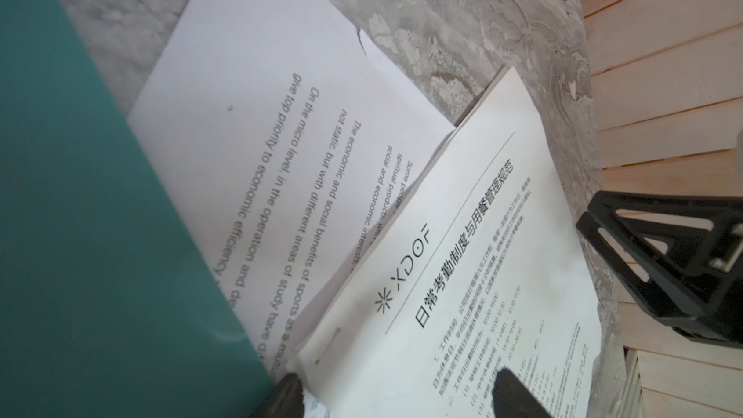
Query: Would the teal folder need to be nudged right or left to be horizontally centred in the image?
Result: right
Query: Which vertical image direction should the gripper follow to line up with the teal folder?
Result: up
